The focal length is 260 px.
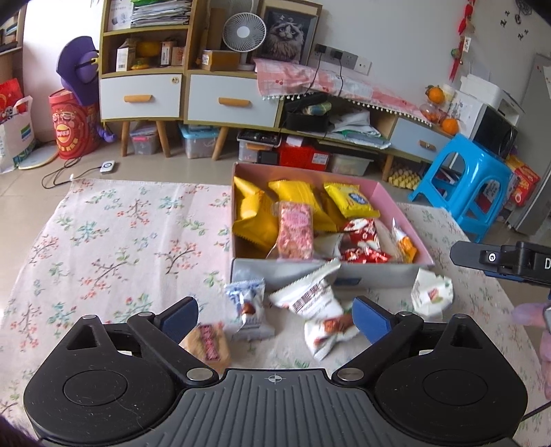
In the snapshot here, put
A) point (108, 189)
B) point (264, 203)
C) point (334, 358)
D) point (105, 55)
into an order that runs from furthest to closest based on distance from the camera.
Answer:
point (105, 55) > point (108, 189) > point (264, 203) > point (334, 358)

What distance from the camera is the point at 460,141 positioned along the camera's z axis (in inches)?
35.41

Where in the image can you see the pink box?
(383, 205)

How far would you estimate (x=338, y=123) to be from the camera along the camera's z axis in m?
1.046

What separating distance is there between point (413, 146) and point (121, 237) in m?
1.299

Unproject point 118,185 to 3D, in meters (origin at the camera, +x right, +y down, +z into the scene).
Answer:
(-0.254, -0.083, 0.351)

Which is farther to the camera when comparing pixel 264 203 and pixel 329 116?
pixel 329 116

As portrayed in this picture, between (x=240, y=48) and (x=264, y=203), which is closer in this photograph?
(x=264, y=203)

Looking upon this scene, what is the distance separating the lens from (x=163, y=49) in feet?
2.624

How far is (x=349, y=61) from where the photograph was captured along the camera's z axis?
3.427 ft

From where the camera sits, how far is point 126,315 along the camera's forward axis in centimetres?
21.5

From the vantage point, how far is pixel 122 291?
0.232 meters

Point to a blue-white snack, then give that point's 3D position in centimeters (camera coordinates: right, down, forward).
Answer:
[249,304], at (-2.5, 6.2, 23.2)

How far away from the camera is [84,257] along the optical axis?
0.248 m

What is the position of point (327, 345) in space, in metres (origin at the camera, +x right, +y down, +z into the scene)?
(0.048, 0.100, 0.222)

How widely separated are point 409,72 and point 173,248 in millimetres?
1487

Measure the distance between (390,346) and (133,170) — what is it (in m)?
1.132

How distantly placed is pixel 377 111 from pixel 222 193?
1.082m

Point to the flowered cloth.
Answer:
(114, 234)

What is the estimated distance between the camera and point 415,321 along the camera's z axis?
8.6cm
